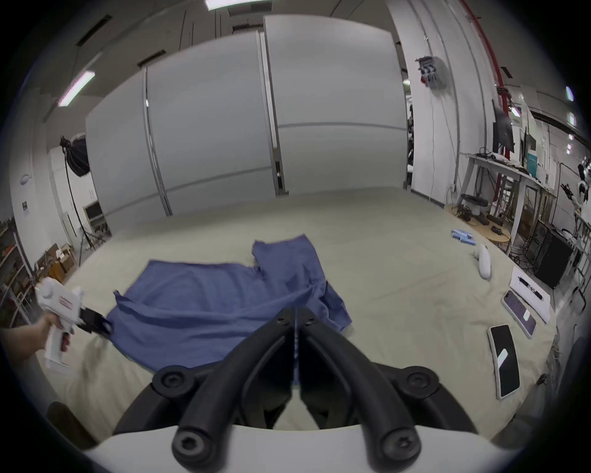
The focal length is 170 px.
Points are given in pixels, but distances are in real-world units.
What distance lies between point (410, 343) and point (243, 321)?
298 millimetres

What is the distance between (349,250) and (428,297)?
0.258 meters

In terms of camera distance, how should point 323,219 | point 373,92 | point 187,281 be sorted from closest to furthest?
point 187,281, point 323,219, point 373,92

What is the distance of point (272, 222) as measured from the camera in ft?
2.345

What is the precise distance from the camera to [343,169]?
1380 millimetres

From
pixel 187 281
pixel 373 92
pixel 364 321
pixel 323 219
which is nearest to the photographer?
pixel 364 321

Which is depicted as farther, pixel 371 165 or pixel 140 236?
pixel 371 165

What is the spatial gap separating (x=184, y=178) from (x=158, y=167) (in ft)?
0.940

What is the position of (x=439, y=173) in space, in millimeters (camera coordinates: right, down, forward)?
(1637, -716, 1460)

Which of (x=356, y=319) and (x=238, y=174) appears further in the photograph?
(x=238, y=174)

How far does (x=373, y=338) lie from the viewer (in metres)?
0.262

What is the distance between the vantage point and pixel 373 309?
0.317m

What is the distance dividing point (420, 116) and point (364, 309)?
2.424 metres

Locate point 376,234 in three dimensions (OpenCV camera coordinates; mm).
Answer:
(277, -8, 557)

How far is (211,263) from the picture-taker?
1.602 ft

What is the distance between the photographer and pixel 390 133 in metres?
1.263

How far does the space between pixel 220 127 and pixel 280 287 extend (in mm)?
1301

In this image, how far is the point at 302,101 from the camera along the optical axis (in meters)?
1.070

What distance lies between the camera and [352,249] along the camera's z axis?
0.499 metres

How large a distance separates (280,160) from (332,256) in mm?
1053

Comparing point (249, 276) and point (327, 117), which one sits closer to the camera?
point (249, 276)

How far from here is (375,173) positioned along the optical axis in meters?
1.433

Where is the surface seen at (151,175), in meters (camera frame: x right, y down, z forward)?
(-1.254, -0.531, 1.129)
